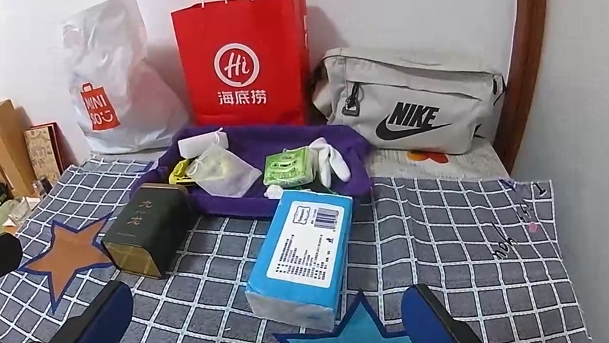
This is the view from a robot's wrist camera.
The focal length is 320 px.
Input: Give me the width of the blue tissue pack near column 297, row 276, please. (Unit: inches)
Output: 3.6 in
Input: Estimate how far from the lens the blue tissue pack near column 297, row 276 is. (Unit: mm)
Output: 303 mm
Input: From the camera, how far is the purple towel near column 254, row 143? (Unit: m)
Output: 0.597 m
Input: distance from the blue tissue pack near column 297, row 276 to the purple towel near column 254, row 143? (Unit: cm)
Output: 34.7 cm
